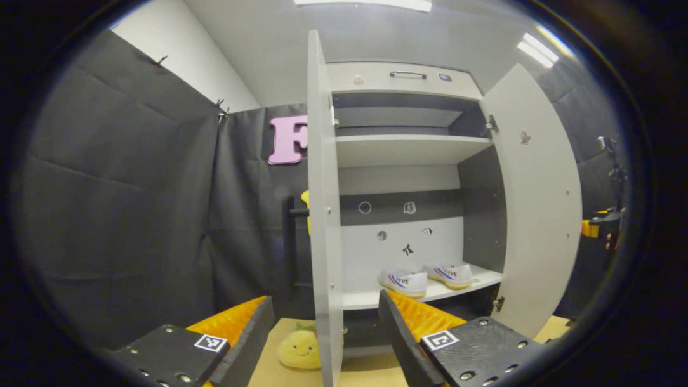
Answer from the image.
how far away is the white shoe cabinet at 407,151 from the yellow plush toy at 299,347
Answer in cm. Around 82.3 centimeters.
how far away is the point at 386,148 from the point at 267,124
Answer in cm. Around 96.5 centimeters.
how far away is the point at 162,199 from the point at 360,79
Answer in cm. Around 100.3 centimeters.
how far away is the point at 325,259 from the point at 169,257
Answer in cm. Around 92.3 centimeters.
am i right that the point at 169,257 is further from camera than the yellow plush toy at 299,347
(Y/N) Y.
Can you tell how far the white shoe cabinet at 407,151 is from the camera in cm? Looks like 63.3 centimeters.
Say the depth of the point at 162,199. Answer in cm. Estimated at 65.7 centimeters.
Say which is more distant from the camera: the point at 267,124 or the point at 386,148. I think the point at 267,124.
